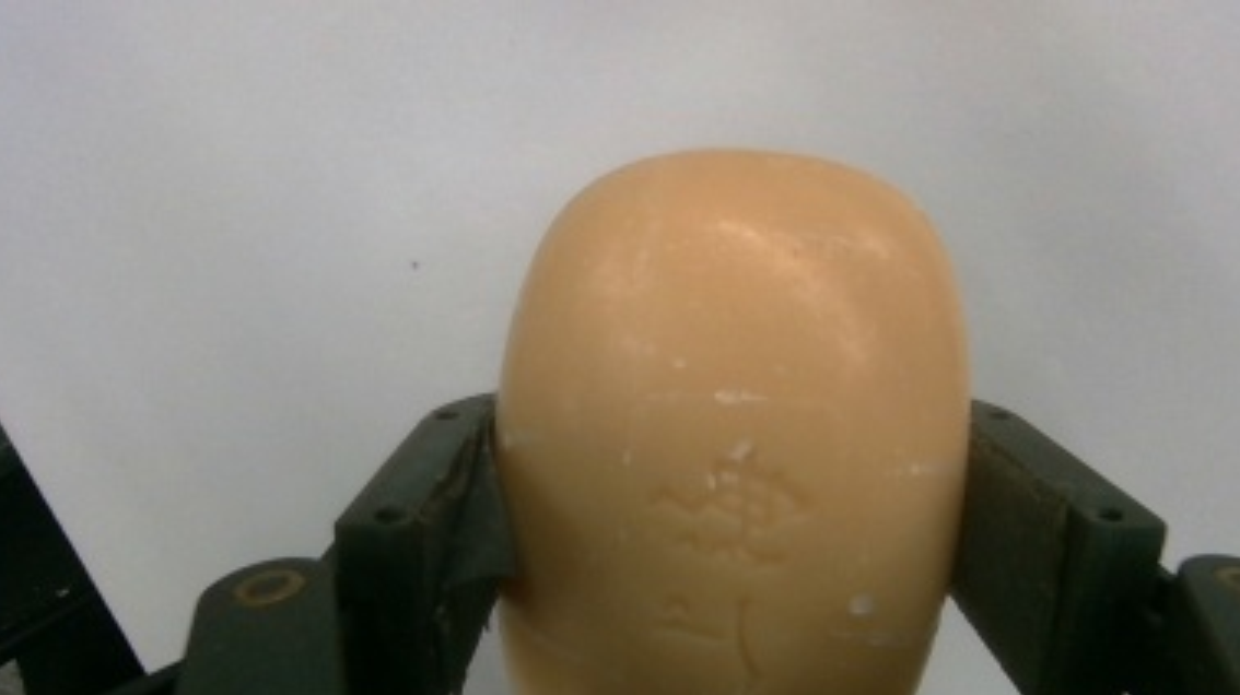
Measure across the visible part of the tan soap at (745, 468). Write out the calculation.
True size ≈ 5.5 cm
Opposite edges: (500, 468), (962, 468)
Size in the image = 962 − 500 = 462 px
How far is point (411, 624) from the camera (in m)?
0.068
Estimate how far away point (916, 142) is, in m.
0.150
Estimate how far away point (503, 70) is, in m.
0.147
